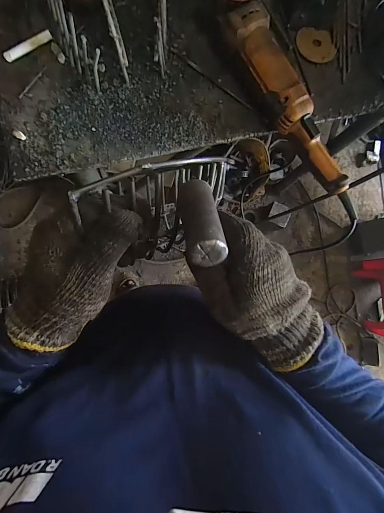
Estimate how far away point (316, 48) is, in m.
0.490
